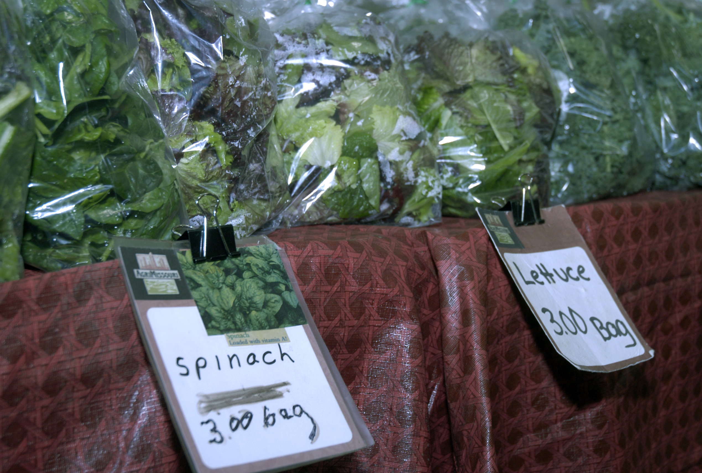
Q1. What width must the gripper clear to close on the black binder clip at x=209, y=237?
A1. Approximately 3.6 cm.

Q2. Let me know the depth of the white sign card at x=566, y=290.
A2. Approximately 67.0 cm.

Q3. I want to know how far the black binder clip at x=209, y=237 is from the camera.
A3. Approximately 52.1 cm.

